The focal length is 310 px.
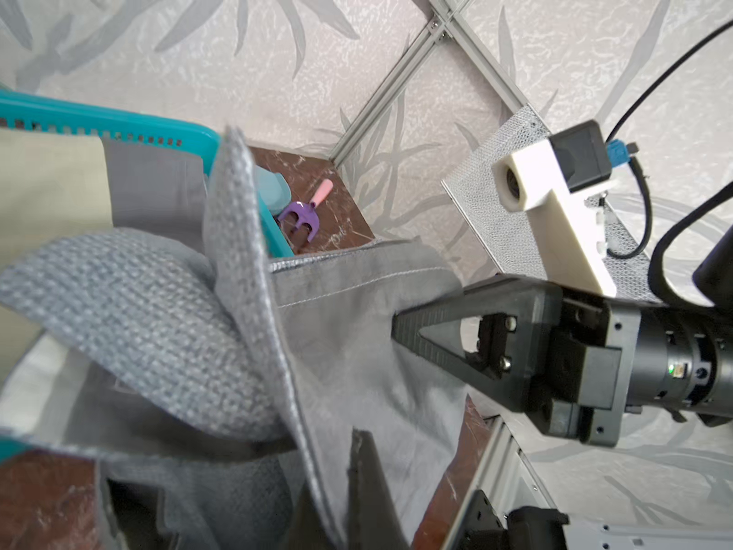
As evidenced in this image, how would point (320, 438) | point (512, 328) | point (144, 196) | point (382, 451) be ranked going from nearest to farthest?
point (320, 438) → point (382, 451) → point (512, 328) → point (144, 196)

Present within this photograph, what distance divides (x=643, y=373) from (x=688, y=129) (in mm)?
541

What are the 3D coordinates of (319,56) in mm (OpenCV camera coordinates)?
(-92, -390, 578)

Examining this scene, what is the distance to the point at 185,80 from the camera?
468mm

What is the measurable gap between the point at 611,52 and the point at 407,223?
453mm

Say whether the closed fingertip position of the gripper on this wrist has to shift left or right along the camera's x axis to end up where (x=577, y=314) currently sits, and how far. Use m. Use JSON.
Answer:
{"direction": "right", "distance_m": 0.118}

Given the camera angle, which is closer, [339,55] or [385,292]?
[385,292]

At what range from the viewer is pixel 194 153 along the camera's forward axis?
375 mm

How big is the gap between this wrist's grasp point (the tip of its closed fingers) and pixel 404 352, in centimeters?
9.2

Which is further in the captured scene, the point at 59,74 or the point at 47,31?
the point at 59,74

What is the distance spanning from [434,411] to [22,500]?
0.984ft

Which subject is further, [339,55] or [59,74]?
[339,55]

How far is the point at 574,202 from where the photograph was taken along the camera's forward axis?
0.176 metres

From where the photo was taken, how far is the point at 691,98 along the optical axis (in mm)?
496

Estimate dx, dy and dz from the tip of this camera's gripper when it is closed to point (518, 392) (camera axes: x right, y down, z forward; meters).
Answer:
(0.093, 0.013, 0.087)

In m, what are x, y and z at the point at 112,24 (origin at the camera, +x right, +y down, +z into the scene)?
(-0.322, -0.295, 0.363)

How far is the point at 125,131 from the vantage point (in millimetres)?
304

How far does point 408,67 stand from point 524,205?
0.652m

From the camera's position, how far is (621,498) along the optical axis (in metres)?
0.634

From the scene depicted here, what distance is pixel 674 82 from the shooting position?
503mm

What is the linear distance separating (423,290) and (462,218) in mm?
556

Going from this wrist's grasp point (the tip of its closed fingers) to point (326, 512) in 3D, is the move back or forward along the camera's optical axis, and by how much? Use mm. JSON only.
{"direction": "back", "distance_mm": 34}

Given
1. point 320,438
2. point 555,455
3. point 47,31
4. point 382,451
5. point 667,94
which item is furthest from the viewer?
point 555,455

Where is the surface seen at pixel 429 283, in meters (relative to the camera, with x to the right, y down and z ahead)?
(0.040, 0.005, 0.206)

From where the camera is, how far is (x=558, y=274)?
0.202 metres

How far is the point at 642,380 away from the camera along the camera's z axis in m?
0.176

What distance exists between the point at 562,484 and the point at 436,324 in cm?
74.0
